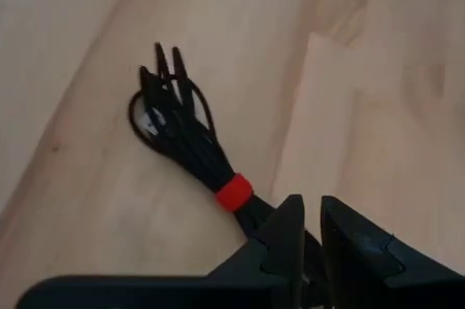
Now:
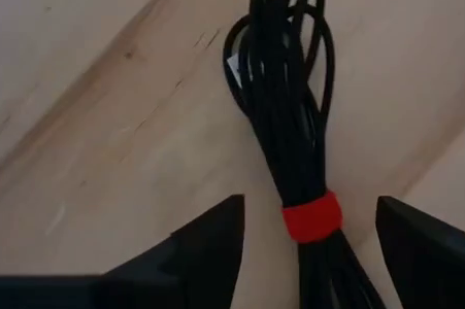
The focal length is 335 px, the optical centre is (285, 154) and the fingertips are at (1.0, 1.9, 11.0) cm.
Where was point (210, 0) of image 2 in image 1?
[106, 89]
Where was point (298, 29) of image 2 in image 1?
[172, 89]
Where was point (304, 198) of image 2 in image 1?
[224, 180]
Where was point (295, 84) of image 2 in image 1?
[187, 119]
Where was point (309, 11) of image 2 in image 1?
[174, 78]
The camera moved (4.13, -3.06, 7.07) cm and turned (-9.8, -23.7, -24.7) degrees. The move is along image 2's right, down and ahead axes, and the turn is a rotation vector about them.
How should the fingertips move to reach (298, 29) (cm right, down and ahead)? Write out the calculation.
In image 1: (172, 89)
Lens distortion: small
With the camera's turn undone = (172, 89) rotated by (9.8, 23.7, 24.7) degrees = (359, 18)
Parallax in x = 359 - 298 = 61 px
Pixels from centre = 359 - 285 = 74 px
Depth = (focal length * move right - pixels from centre * move ahead) / parallax = (335 * 4.13 - 74 * 7.07) / 61 = (1383.55 - 523.18) / 61 = 860.37 / 61 = 14.1 cm
Right of the camera = (x - centre x) * depth / focal length = (298 - 285) * 14.1 / 335 = 0.5 cm
Down from the camera = (y - centre y) * depth / focal length = (29 - 154) * 14.1 / 335 = -5.3 cm
From the fingertips = (right, down, depth) - fingertips = (0.5, -5.3, 14.1) - (1.0, 1.9, 11.0) = (-0.5, -7.2, 3.1) cm
Between the fingers? no
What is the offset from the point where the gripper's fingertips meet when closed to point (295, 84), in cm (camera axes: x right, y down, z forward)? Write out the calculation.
In image 1: (187, 119)
Lens distortion: small
With the camera's turn undone = (187, 119) rotated by (9.8, 23.7, 24.7) degrees = (360, 53)
Parallax in x = 360 - 295 = 65 px
Pixels from centre = 360 - 285 = 75 px
Depth = (focal length * move right - pixels from centre * move ahead) / parallax = (335 * 4.13 - 75 * 7.07) / 65 = (1383.55 - 530.25) / 65 = 853.3 / 65 = 13.1 cm
Right of the camera = (x - centre x) * depth / focal length = (295 - 285) * 13.1 / 335 = 0.4 cm
Down from the camera = (y - centre y) * depth / focal length = (84 - 154) * 13.1 / 335 = -2.7 cm
From the fingertips = (right, down, depth) - fingertips = (0.4, -2.7, 13.1) - (1.0, 1.9, 11.0) = (-0.6, -4.6, 2.1) cm
Between the fingers? no
